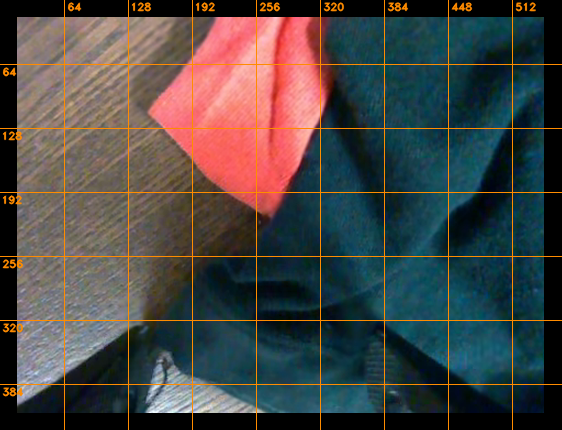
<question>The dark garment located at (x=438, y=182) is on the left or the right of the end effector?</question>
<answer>Right.</answer>
